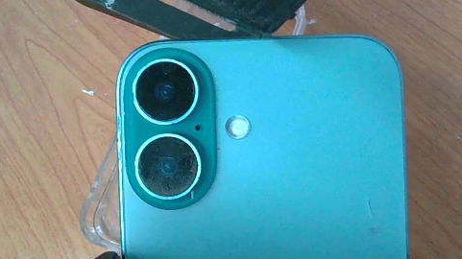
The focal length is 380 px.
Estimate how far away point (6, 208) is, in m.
0.201
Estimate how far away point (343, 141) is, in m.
0.091
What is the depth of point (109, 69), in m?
0.220
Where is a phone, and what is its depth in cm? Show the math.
Pixel: (264, 220)
Edges: (121, 212), (407, 204)
Size in the image = sqrt((407 - 121)^2 + (212 - 204)^2) = 286 px
Physical size: about 6.9 cm
Distance from the camera = focal length * physical size / size in the image = 380 * 6.9 / 286 = 9.2 cm
